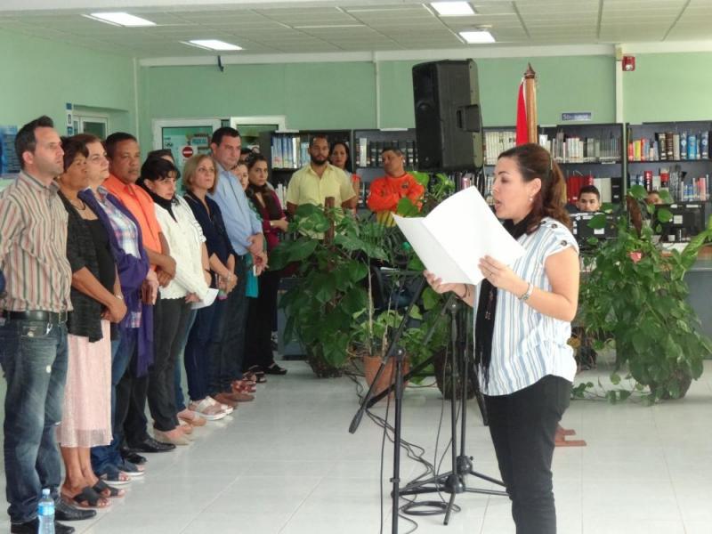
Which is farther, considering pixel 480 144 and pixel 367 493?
pixel 480 144

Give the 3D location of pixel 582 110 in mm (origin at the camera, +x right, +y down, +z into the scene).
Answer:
(2639, -1820, 13016)

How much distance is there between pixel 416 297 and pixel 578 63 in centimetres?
946

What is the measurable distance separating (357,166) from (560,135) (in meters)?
2.35

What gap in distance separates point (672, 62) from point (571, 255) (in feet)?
34.0

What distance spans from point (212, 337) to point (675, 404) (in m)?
2.85

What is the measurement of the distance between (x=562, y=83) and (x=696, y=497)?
8.80 metres

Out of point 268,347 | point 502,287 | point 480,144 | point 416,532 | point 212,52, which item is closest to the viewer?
point 502,287

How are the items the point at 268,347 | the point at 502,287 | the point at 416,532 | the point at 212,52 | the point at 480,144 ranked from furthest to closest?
the point at 212,52
the point at 268,347
the point at 480,144
the point at 416,532
the point at 502,287

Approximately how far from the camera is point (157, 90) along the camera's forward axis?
13.7 metres

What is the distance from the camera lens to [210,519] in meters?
4.62

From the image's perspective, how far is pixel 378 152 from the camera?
1291 cm

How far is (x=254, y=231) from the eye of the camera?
7250mm

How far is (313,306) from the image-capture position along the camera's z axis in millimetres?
7500

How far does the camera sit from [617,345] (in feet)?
22.3

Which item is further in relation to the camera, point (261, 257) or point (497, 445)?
point (261, 257)

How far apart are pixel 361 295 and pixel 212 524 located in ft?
9.78

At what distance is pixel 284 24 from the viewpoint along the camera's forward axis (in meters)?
10.6

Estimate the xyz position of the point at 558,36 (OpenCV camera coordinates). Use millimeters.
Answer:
(2169, -2465, 11969)

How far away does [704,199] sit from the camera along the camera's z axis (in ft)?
40.6

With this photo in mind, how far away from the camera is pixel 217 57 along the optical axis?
13.4 metres

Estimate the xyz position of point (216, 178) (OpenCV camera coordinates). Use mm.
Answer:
(-834, -530, 6688)

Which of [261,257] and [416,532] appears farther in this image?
[261,257]
